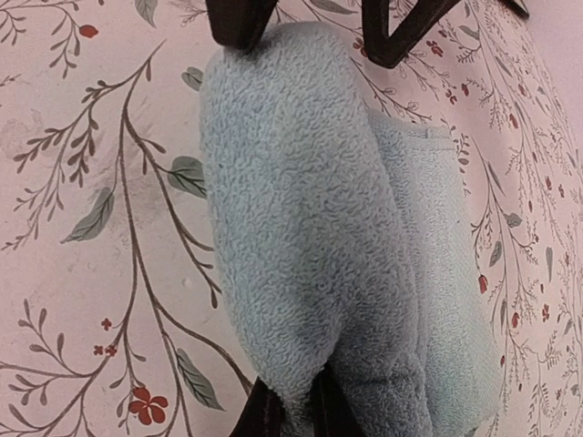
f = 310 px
Depth-wise, the spot at x=220, y=391 or the roll at x=301, y=237: which comes first?

the roll at x=301, y=237

The spot at x=209, y=387 is it farther from camera than the spot at x=260, y=79?

yes

From this vantage point, how far off is the spot at x=280, y=309?

7.7cm

What distance is the spot at x=464, y=134 from the camera at?

18.5cm

I want to know how far the spot at x=361, y=198 is from the camera.

8.3cm

